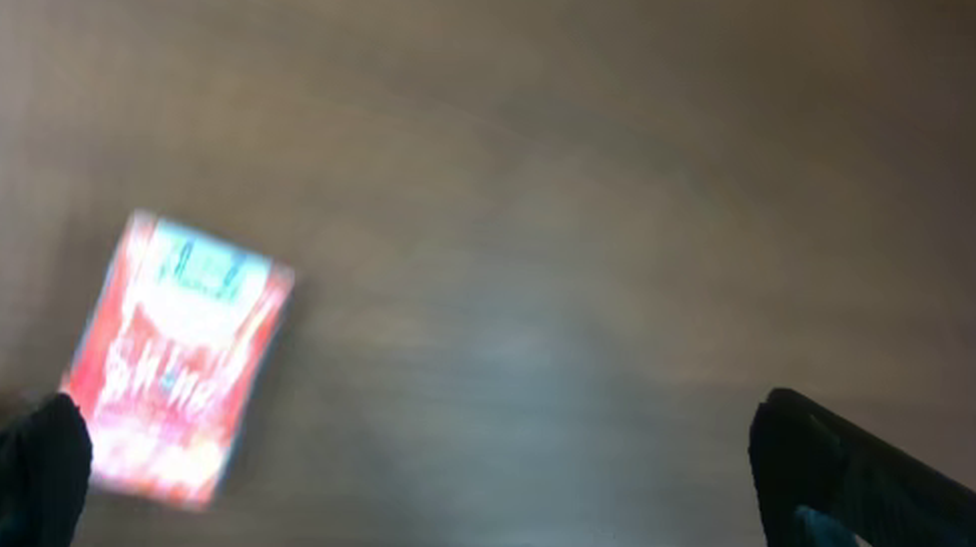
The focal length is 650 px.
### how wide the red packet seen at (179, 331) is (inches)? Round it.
2 inches.

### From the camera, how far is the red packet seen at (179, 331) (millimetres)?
198 millimetres.

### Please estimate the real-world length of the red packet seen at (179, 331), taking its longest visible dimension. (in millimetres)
78 millimetres.

